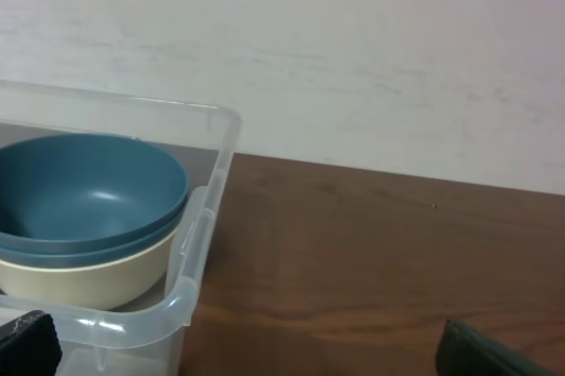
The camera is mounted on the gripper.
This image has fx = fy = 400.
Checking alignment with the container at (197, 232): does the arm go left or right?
left
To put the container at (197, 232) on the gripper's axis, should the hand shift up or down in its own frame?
down
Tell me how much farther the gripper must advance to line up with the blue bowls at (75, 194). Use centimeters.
approximately 27.7 centimeters
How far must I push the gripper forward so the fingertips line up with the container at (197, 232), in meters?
approximately 0.129 meters
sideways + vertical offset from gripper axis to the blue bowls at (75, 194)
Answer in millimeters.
left: 161 millimeters; down: 78 millimeters
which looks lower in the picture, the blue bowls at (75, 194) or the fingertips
the fingertips
